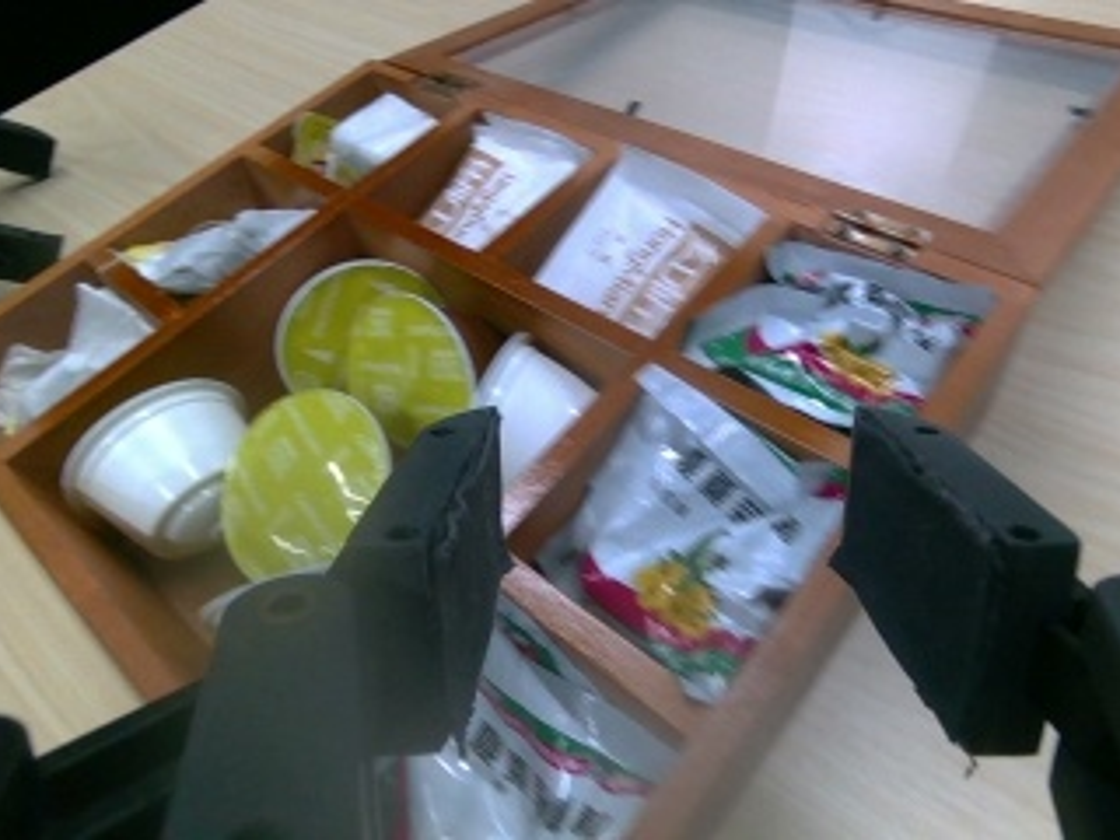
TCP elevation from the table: 3.9 in
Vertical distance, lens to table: 7.6 in
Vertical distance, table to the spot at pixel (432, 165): 1.8 in
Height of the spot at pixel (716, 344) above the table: 1.8 in
